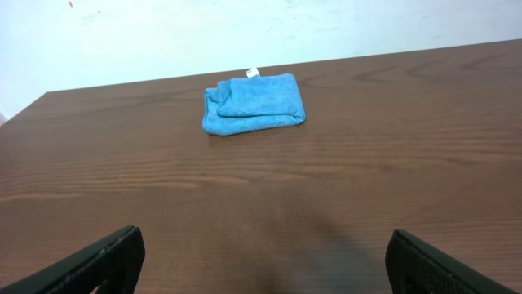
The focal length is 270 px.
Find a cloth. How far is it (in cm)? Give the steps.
Position in the image: (256, 103)
Edge pixels: (205, 110), (299, 96)
Span in pixels = √((299 - 205)² + (110 - 96)²) = 95 px
Actual span ≈ 15.3 cm
Depth = focal length · actual span / span in pixels = 270 · 15.3 / 95 = 43.5 cm
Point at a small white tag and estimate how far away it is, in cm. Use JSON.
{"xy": [253, 73], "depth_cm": 49.3}
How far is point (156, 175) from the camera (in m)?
0.36
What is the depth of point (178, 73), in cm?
63.5
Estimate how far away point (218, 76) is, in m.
0.59
